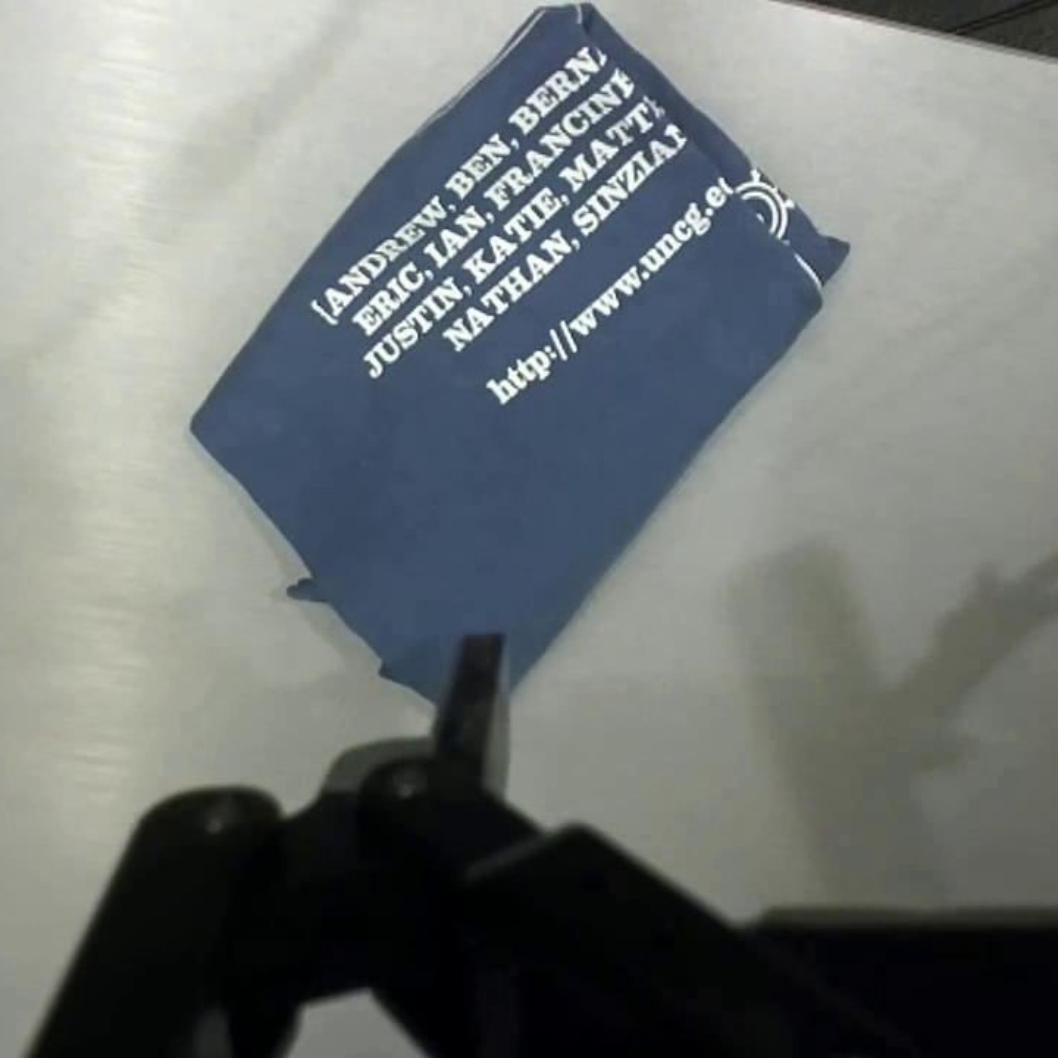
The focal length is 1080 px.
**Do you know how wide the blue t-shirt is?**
18.4 cm

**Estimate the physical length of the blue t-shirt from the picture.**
27.3 cm

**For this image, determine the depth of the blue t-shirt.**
47.3 cm

